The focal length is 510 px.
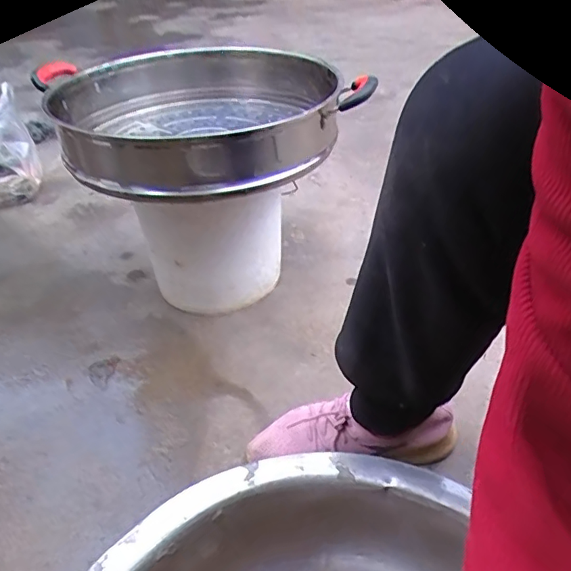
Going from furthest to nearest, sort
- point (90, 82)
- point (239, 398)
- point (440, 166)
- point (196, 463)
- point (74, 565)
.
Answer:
point (90, 82) > point (239, 398) > point (196, 463) > point (74, 565) > point (440, 166)

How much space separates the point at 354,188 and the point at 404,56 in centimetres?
113.6

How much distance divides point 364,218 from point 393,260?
0.662m

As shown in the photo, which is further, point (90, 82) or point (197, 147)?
point (90, 82)

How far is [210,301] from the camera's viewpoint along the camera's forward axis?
841 millimetres

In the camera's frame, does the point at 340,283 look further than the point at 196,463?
Yes

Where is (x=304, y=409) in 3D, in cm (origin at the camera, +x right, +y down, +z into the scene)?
(2.4, 15.2, 62.3)

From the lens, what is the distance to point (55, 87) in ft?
2.386

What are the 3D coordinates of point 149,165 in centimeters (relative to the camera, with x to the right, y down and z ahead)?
(-17.6, -15.5, 65.7)

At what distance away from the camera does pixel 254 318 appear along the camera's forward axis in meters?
0.841

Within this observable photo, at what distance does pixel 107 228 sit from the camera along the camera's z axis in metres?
1.096

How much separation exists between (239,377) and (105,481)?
0.221m

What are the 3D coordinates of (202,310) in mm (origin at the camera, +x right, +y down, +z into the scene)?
(-138, 41, 845)

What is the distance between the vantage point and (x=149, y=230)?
766 mm

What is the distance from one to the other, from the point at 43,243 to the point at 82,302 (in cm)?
17.6

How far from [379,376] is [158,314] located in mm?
480

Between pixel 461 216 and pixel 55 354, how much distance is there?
0.704m

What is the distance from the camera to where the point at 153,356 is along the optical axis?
77.0cm

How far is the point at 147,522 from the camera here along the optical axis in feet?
1.402

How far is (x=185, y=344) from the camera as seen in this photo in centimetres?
78.9

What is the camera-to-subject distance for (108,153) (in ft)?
2.077

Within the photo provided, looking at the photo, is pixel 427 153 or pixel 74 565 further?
pixel 74 565

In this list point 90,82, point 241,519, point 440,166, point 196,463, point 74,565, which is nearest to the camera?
point 440,166
